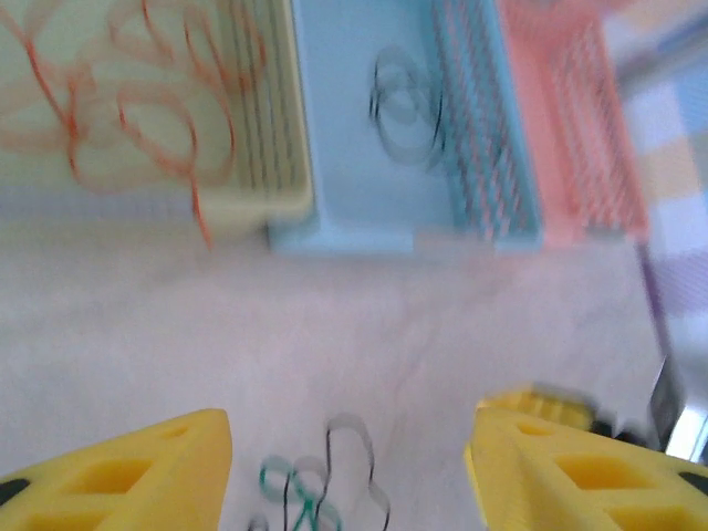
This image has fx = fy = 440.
| point (138, 378) range from camera | 24 centimetres |
| distance from camera to point (367, 151) | 37 centimetres |
| point (607, 267) depth (from camera) | 57 centimetres |
| measured depth of point (485, 370) | 39 centimetres |
